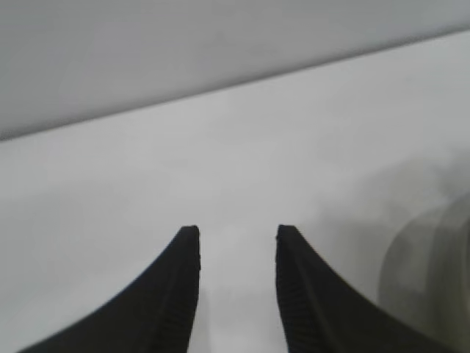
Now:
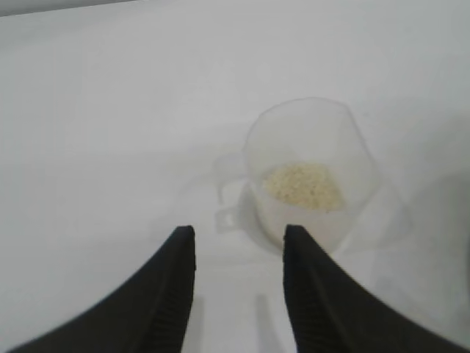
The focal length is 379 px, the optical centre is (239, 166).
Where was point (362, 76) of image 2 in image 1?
[237, 239]
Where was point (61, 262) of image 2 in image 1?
out of view
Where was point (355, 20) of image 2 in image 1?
[218, 159]
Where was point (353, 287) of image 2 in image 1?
on the gripper
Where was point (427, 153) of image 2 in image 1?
hidden
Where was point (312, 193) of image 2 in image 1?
out of view
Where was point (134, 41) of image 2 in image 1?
out of view
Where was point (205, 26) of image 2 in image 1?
[44, 186]
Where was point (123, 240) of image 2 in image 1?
out of view
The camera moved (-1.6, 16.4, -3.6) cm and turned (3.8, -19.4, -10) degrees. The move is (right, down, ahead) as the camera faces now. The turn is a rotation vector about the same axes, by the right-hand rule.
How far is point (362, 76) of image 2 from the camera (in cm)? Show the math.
Match in image 1: (237, 239)
Lens distortion: small
With the camera's turn undone = (237, 239) rotated by (-3.8, 19.4, 10) degrees = (354, 280)
Parallax in y = 280 - 76 = 204 px
Pixels from centre = 280 - 166 = 114 px
Depth = (focal length · move down - pixels from centre · move ahead) / parallax = (379 · 16.4 - 114 · (-3.6)) / 204 = (6215.6 - (-410.4)) / 204 = 6626 / 204 = 32.5 cm
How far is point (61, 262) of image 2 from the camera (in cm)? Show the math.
Match in image 1: out of view, so can't triangulate
Depth by eye ≈ 25.0 cm
